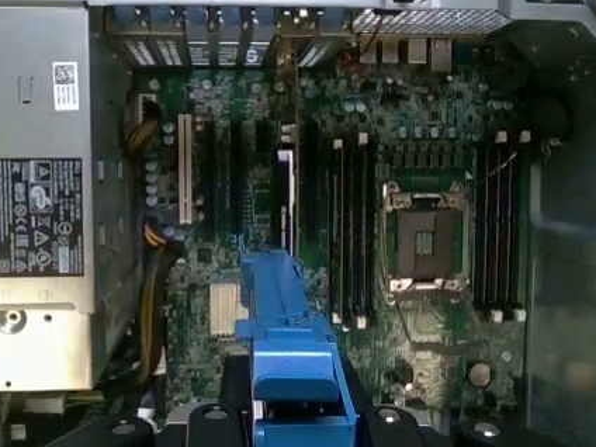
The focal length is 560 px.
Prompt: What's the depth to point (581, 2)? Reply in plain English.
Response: 13.2 in from the camera.

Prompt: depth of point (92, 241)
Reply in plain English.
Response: About 11.5 in from the camera.

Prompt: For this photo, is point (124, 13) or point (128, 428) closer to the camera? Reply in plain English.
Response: Closer: point (128, 428)

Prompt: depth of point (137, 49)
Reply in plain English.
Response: Approximately 14.2 in.

